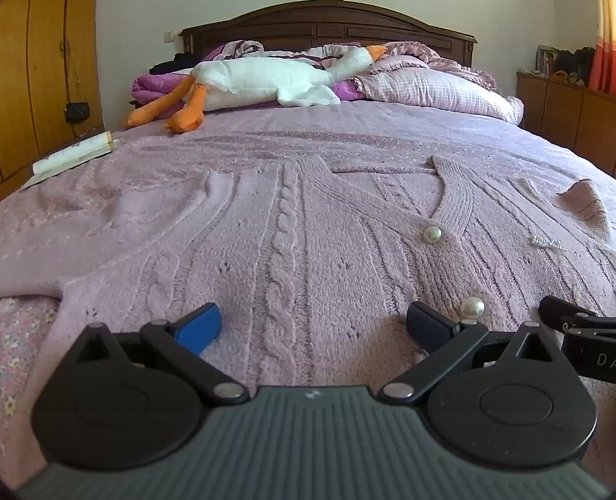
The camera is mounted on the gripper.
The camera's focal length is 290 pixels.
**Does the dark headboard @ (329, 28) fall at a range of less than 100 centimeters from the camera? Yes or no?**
no

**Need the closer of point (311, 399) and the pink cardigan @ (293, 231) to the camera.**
point (311, 399)

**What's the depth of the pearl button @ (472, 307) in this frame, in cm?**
14.1 centimeters

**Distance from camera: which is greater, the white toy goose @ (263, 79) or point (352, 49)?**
point (352, 49)

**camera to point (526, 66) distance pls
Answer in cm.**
150.8 centimeters

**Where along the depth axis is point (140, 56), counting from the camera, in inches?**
63.8 inches

